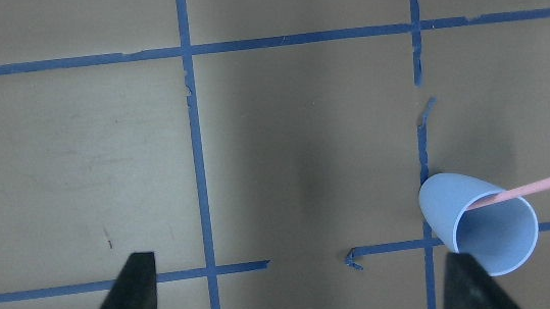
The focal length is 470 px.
<question>Operator check: the cup at pixel (498, 233) left or right of TCP?</question>
<answer>right</answer>
<question>What's the approach distance from the fingertips to the cup at pixel (498, 233), in mm? Just the number.</question>
<answer>290</answer>
